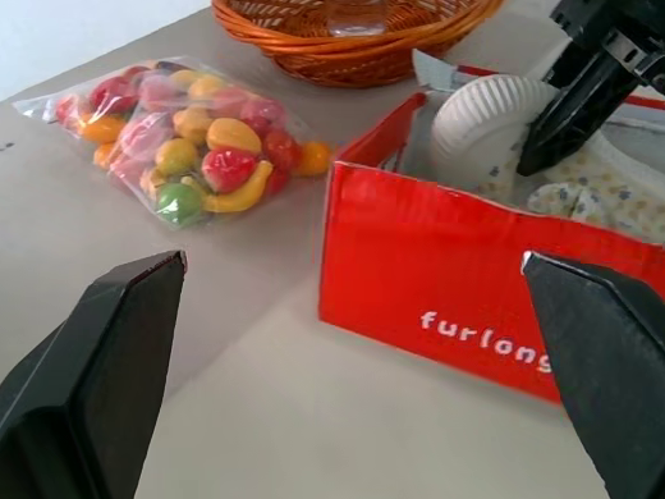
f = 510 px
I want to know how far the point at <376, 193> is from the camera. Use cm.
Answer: 19.8 centimeters.
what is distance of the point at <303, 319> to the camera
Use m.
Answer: 0.265 meters.
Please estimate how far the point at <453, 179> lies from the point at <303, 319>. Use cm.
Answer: 10.5 centimeters.
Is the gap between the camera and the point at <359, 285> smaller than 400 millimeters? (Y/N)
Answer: Y.
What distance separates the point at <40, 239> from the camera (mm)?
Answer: 308 millimeters.
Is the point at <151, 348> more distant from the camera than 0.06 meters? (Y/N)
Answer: Y.
